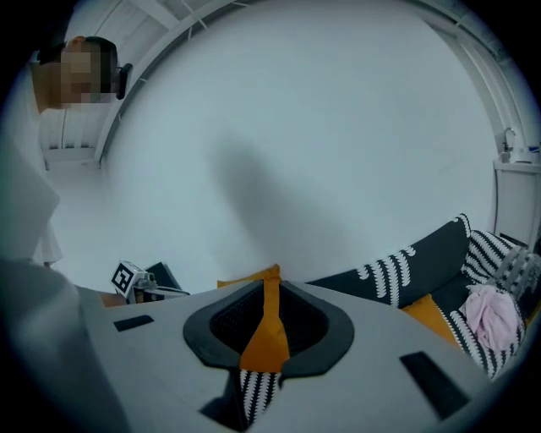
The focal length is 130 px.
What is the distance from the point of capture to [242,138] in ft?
1.692

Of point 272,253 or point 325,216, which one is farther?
point 272,253

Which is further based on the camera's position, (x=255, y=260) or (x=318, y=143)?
(x=255, y=260)

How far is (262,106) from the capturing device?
0.462m

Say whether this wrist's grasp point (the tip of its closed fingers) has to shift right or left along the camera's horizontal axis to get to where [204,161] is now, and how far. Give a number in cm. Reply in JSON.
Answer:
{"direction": "left", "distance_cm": 33.9}

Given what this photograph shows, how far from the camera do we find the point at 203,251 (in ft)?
2.301

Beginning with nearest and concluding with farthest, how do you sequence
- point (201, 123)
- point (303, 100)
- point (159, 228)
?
point (303, 100)
point (201, 123)
point (159, 228)

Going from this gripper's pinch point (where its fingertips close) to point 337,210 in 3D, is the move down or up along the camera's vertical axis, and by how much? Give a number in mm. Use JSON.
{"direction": "up", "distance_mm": 87}

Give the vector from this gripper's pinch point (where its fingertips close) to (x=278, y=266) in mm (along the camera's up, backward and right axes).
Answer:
(-179, -479, 33)

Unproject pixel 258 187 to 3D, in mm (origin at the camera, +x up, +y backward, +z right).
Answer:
(137, -555, -66)

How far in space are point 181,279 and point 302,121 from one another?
1277 millimetres

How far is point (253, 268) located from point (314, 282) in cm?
32.8

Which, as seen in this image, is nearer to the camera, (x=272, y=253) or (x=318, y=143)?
(x=318, y=143)

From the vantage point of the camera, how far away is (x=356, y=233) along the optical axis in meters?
0.507

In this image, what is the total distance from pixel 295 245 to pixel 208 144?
2.163 ft

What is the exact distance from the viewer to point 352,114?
0.395 meters

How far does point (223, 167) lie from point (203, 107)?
37.9cm

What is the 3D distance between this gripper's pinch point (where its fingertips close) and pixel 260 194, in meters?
0.482

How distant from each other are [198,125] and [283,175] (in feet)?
1.778

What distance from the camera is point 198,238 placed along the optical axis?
0.687 m

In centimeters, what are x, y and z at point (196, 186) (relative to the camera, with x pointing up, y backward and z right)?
(17.0, -61.5, -40.9)

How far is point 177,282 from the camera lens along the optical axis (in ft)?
2.809

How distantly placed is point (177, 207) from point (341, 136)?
935 millimetres

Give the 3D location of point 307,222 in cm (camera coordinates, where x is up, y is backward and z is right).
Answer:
(-2.0, -54.4, 14.9)

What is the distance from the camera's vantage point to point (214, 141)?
54.2cm

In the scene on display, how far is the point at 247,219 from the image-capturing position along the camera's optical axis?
600 mm

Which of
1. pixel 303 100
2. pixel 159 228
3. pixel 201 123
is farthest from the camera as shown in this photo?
pixel 159 228
